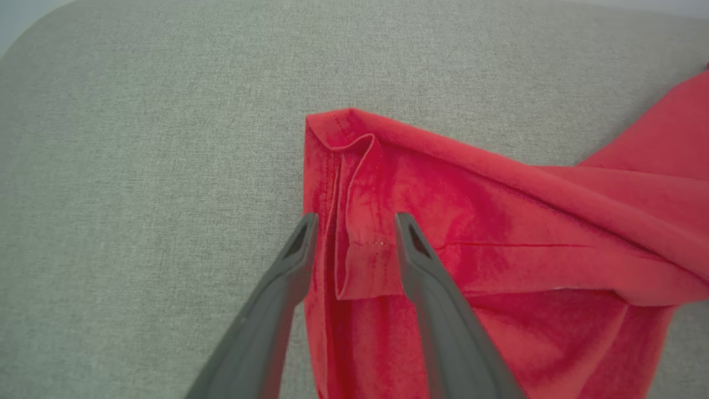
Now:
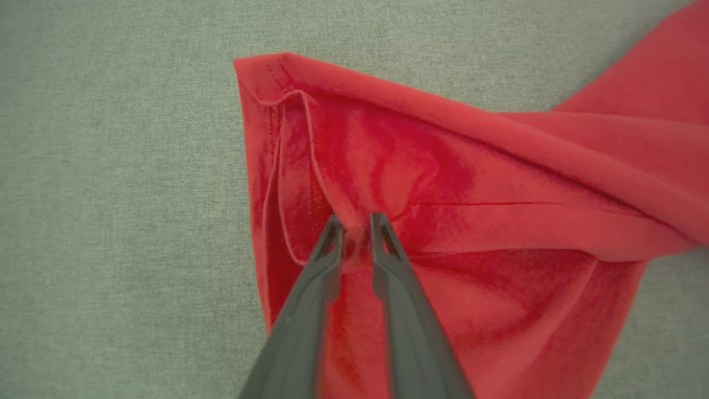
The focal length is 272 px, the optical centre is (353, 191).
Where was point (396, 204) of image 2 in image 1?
[440, 244]
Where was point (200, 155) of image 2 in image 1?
[258, 190]
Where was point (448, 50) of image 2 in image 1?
[481, 109]
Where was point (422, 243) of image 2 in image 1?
[464, 282]
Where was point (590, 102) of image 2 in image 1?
[610, 159]
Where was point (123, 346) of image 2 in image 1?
[167, 370]
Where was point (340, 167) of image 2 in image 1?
[390, 208]
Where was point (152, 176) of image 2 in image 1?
[212, 206]
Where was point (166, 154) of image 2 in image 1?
[226, 187]
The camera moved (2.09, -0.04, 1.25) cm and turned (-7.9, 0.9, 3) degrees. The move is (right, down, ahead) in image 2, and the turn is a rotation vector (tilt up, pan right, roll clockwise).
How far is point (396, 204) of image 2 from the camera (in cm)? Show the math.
Match in image 1: (440, 244)
Lens distortion: small
Without the rotation = (440, 244) rotated by (7.9, -0.9, -3) degrees = (436, 201)
Disparity in x = 436 - 396 = 40 px
Pixels from centre = 436 - 353 = 83 px
Depth = (focal length · move right - pixels from centre · move ahead) / disparity = (272 · 2.09 - 83 · 1.25) / 40 = (568.48 - 103.75) / 40 = 464.73 / 40 = 11.6 cm
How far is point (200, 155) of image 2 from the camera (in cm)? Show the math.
Match in image 1: (258, 190)
Lens distortion: small
Without the rotation = (258, 190) rotated by (7.9, -0.9, -3) degrees = (251, 157)
Disparity in x = 251 - 200 = 51 px
Pixels from centre = 251 - 353 = -102 px
Depth = (focal length · move right - pixels from centre · move ahead) / disparity = (272 · 2.09 - (-102) · 1.25) / 51 = (568.48 - (-127.5)) / 51 = 695.98 / 51 = 13.6 cm
